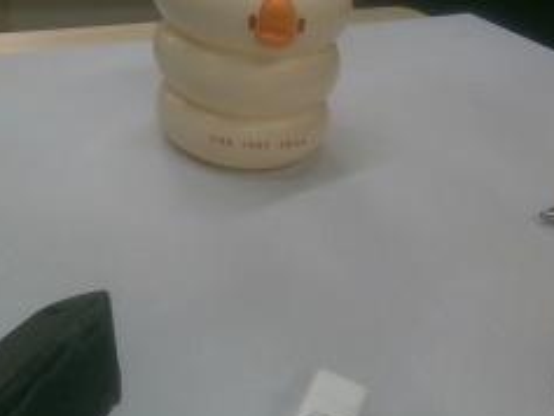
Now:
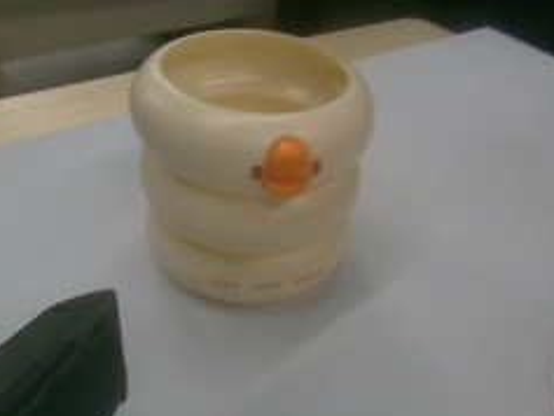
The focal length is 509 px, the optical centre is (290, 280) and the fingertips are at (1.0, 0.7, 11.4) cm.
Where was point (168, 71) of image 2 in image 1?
out of view
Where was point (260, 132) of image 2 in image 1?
out of view
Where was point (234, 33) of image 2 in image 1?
out of view
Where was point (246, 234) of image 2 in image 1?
[241, 90]
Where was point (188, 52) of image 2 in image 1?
out of view
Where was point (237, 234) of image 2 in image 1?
[233, 90]
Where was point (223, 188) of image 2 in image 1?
[224, 43]
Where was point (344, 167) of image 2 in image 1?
[326, 40]
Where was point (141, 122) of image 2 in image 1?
out of view
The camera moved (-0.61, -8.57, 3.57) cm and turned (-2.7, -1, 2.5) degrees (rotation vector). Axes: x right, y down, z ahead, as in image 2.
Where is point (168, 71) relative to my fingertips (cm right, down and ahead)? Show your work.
Same point in image 1: out of view, so can't triangulate
Estimated depth ≈ 22.0 cm
Right of the camera = (x - centre x) * depth / focal length = (168 - 290) * 22.0 / 509 = -5.3 cm
Down from the camera = (y - centre y) * depth / focal length = (71 - 280) * 22.0 / 509 = -9.0 cm
Offset = (right, down, depth) - fingertips = (-5.3, -9.0, 22.0) - (1.0, 0.7, 11.4) = (-6.3, -9.7, 10.6) cm
If I closed now, would that point be between the fingertips? no
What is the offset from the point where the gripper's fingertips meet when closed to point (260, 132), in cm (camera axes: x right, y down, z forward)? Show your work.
Same point in image 1: out of view, so can't triangulate
Estimated depth ≈ 18.2 cm
Right of the camera = (x - centre x) * depth / focal length = (260 - 290) * 18.2 / 509 = -1.1 cm
Down from the camera = (y - centre y) * depth / focal length = (132 - 280) * 18.2 / 509 = -5.3 cm
Offset = (right, down, depth) - fingertips = (-1.1, -5.3, 18.2) - (1.0, 0.7, 11.4) = (-2.1, -6.0, 6.8) cm
If I closed now, would that point be between the fingertips? no
